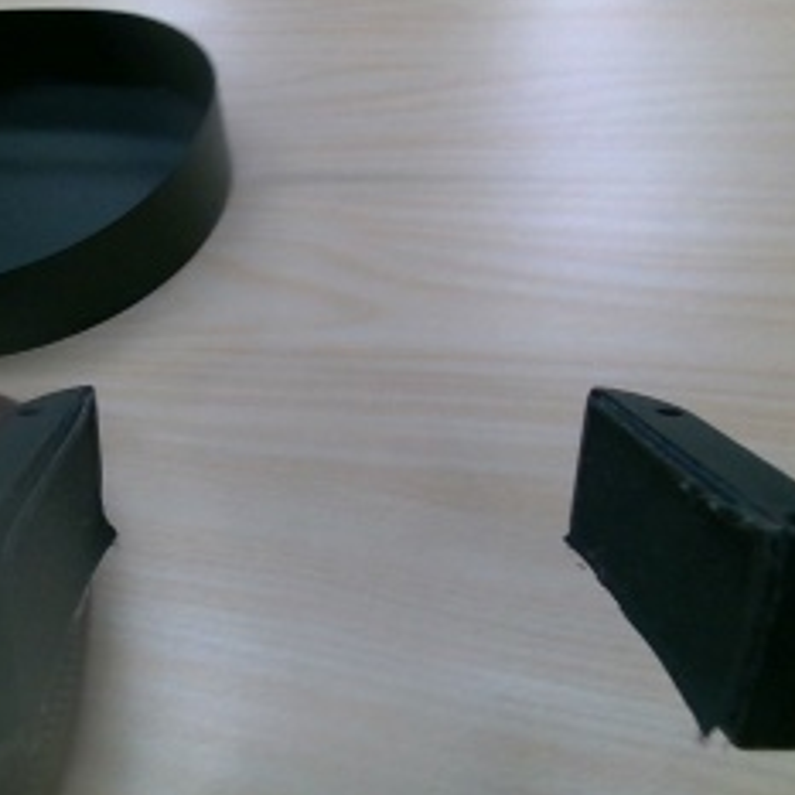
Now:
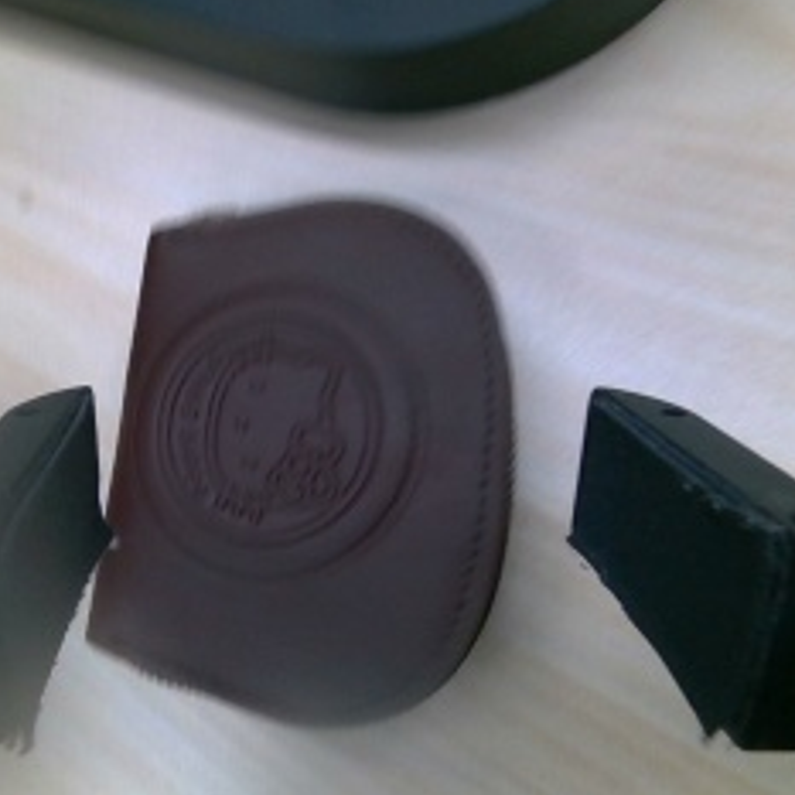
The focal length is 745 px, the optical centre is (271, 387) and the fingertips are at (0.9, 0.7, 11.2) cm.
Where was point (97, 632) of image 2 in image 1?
out of view
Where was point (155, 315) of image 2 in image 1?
out of view
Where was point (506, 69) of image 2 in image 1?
[76, 306]
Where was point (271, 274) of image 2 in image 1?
out of view
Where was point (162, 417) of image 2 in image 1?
out of view
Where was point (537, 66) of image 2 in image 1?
[99, 310]
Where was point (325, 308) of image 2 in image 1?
out of view
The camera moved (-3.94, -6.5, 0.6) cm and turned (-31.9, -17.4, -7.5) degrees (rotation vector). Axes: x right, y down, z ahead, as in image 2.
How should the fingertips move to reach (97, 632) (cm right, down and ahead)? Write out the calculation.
Match in image 1: out of view, so can't triangulate
Depth by eye ~ 16.0 cm
Right of the camera = (x - centre x) * depth / focal length = (97 - 271) * 16.0 / 745 = -3.7 cm
Down from the camera = (y - centre y) * depth / focal length = (632 - 387) * 16.0 / 745 = 5.3 cm
From the fingertips = (right, down, depth) - fingertips = (-3.7, 5.3, 16.0) - (0.9, 0.7, 11.2) = (-4.6, 4.6, 4.8) cm
Between the fingers? no
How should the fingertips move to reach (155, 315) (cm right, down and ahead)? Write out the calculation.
Match in image 1: out of view, so can't triangulate
Depth by eye ~ 16.9 cm
Right of the camera = (x - centre x) * depth / focal length = (155 - 271) * 16.9 / 745 = -2.6 cm
Down from the camera = (y - centre y) * depth / focal length = (315 - 387) * 16.9 / 745 = -1.6 cm
From the fingertips = (right, down, depth) - fingertips = (-2.6, -1.6, 16.9) - (0.9, 0.7, 11.2) = (-3.5, -2.3, 5.7) cm
Between the fingers? no
